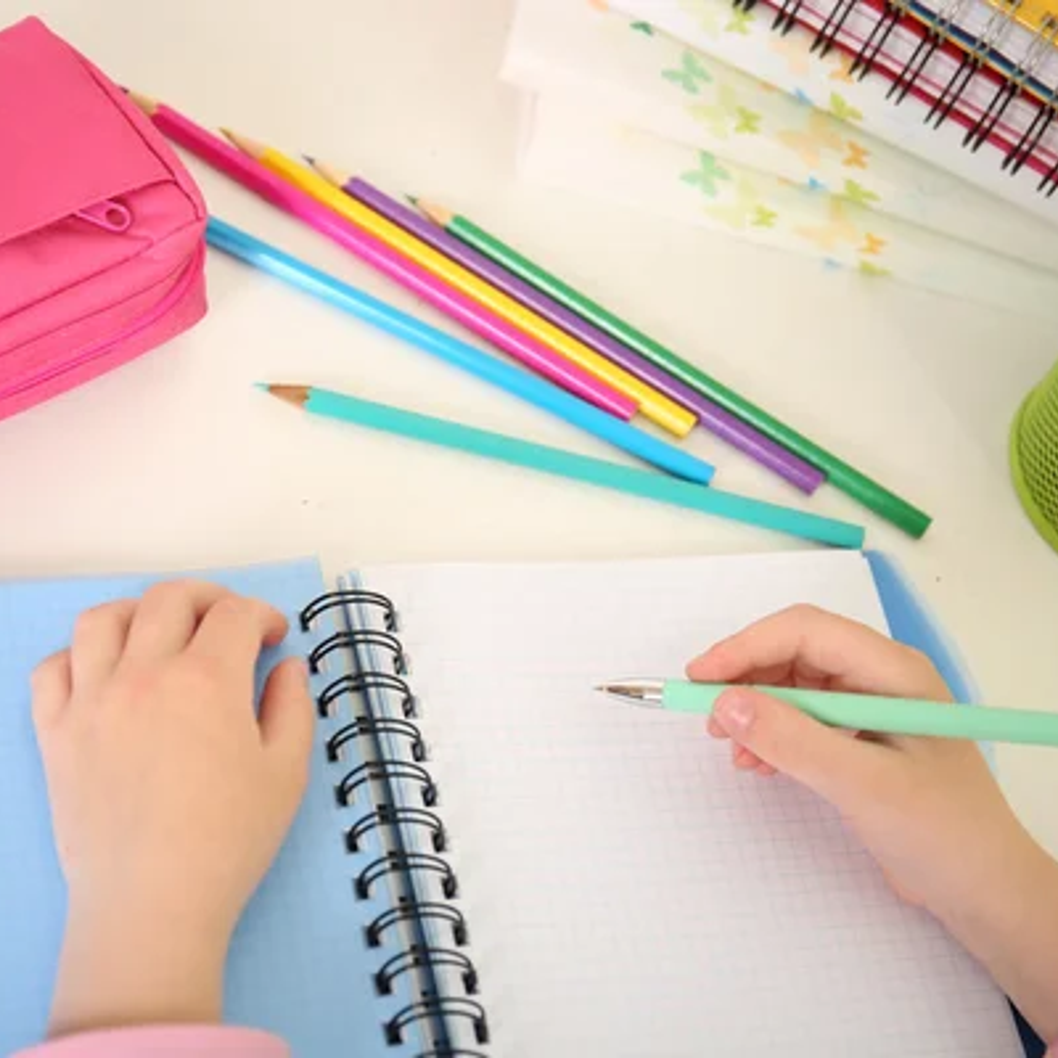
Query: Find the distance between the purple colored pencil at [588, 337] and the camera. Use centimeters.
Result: 69.1
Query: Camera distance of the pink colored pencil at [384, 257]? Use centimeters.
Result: 68.9
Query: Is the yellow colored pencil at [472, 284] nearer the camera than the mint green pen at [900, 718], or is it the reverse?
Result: mint green pen
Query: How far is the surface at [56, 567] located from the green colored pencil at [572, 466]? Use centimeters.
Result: 14.4
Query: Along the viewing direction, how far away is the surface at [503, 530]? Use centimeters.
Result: 66.4
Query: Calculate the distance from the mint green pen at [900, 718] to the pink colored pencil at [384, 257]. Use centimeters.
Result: 20.6
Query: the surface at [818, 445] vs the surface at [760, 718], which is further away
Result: surface at [818, 445]
